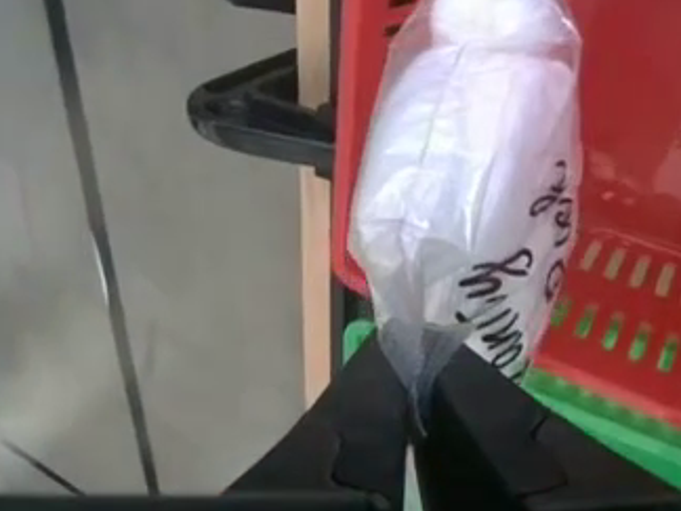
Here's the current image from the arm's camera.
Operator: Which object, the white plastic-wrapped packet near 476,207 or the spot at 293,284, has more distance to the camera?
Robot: spot at 293,284
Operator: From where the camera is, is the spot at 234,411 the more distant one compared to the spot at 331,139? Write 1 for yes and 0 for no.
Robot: 1
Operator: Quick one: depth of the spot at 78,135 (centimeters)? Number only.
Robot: 192
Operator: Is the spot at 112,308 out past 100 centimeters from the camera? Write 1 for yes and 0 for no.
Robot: 1
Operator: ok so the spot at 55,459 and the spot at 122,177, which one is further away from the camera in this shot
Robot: spot at 55,459
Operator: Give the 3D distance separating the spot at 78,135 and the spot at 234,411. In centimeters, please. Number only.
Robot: 94
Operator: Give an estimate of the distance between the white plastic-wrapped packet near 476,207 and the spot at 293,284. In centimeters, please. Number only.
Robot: 159
